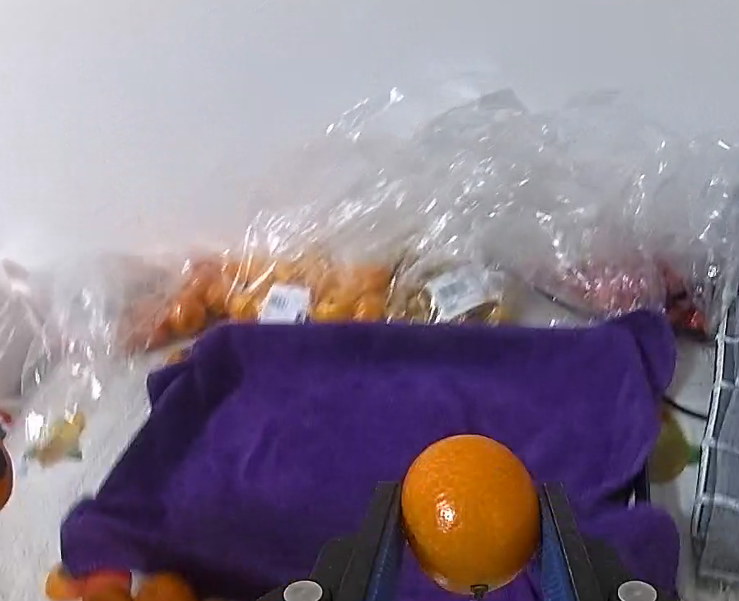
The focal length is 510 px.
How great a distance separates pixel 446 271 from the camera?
40.8 cm

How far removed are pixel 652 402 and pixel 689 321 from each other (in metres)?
0.125

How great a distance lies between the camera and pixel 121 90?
20.02 inches

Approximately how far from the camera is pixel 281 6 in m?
0.435

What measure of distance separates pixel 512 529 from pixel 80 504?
0.304 meters

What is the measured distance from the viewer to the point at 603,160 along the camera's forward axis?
0.290 meters

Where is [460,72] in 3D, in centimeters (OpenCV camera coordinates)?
(7.6, -21.4, 43.5)

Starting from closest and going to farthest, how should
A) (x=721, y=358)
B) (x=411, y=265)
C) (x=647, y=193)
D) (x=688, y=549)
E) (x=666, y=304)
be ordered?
(x=688, y=549), (x=721, y=358), (x=647, y=193), (x=666, y=304), (x=411, y=265)

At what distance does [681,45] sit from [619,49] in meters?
0.062

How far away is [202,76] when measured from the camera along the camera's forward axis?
0.486 metres

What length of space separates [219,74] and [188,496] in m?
0.403

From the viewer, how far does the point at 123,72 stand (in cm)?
49.7

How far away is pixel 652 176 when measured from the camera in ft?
0.941

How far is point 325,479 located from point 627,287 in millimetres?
253

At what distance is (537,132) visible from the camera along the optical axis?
0.303 meters

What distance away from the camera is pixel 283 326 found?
1.335 ft

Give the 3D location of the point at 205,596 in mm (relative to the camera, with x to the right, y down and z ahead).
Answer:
(-99, 158, 239)

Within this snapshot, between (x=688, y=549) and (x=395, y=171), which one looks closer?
(x=688, y=549)

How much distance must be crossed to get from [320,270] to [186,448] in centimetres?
19.5

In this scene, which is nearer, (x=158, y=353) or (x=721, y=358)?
(x=721, y=358)

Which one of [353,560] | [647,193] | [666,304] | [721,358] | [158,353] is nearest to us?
[353,560]

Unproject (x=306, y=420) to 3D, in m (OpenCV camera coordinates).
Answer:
(-0.046, 0.084, 0.353)

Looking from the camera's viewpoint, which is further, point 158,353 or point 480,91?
point 158,353
